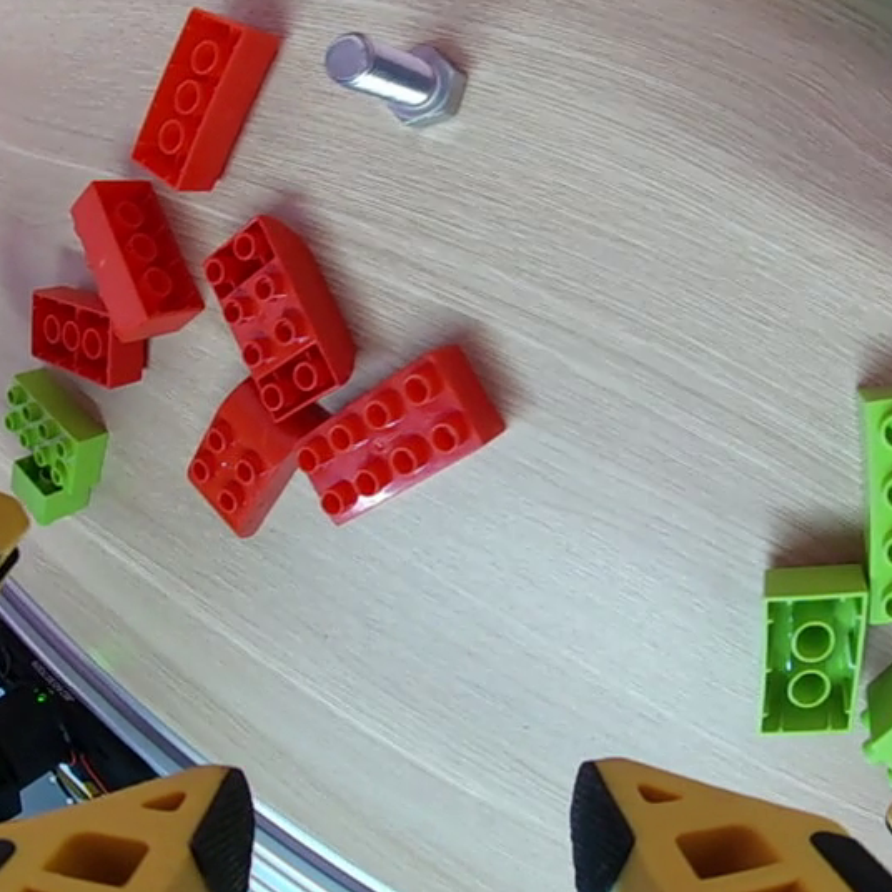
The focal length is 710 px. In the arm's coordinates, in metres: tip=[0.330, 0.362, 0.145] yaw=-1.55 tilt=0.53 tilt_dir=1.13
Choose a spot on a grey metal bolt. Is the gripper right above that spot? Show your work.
Grey metal bolt: pixel (418, 82)
Spot straight below the gripper: (620, 513)
Gap right in the picture: about -0.054 m
Gap up in the picture: about 0.126 m
Picture right, in the arm's axes = (cos(yaw), sin(yaw)) = (cos(-1.55), sin(-1.55)) = (0.021, -1.000)
Picture up, in the arm's axes = (-sin(yaw), cos(yaw)) = (1.000, 0.021)
Move = gap right * picture right + gap up * picture up = -0.054 * (0.021, -1.000) + 0.126 * (1.000, 0.021) = (0.125, 0.057) m
New position = tip + move = (0.330, 0.362) + (0.125, 0.057) = (0.455, 0.419) m
Distance to move = sqrt(0.125^2 + 0.057^2) = 0.137 m
Lined up (within 0.02 m)? 0.137 >= 0.02, so no
